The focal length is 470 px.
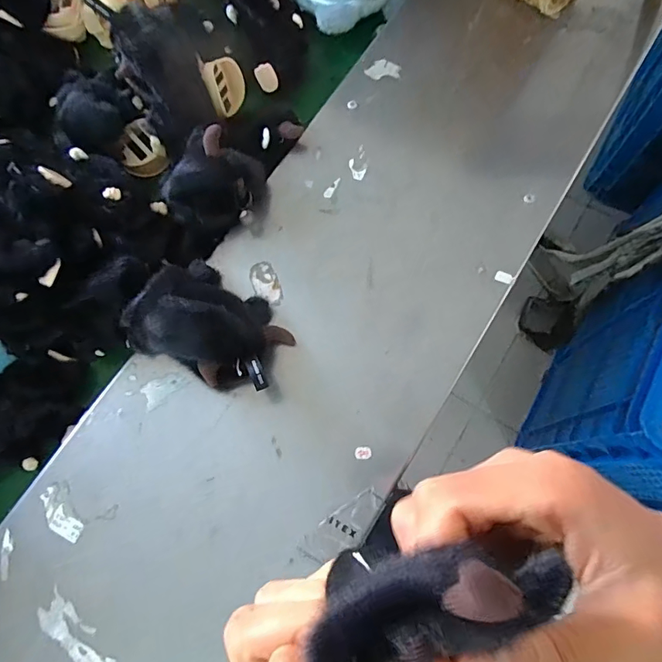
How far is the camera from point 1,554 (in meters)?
0.354

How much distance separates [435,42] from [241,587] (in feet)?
1.718

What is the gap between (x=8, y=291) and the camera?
0.367 m

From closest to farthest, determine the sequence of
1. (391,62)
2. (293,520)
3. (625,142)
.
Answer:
(293,520) → (391,62) → (625,142)

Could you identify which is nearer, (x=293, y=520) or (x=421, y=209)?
(x=293, y=520)

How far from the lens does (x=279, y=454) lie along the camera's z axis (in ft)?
1.192

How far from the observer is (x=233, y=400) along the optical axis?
1.238 ft

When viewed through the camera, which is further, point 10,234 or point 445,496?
point 10,234

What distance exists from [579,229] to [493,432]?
57.0 cm

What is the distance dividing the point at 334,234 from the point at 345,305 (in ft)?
0.222

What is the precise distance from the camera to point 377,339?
1.278 ft

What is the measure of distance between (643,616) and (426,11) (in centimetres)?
53.8

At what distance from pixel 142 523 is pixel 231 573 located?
0.253 ft

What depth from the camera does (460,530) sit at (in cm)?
15.3

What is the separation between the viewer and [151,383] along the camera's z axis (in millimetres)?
388

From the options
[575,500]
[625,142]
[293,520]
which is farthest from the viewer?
[625,142]

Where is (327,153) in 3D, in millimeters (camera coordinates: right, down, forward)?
(-3, -168, 443)

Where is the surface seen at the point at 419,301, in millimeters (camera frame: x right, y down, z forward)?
(75, -25, 396)

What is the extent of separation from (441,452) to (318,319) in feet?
2.378

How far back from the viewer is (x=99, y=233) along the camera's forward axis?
0.398m

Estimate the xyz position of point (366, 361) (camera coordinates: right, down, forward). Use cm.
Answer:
(2.9, 2.5, 38.4)

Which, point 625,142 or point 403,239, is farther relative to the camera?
point 625,142

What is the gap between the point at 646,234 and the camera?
2.415 ft
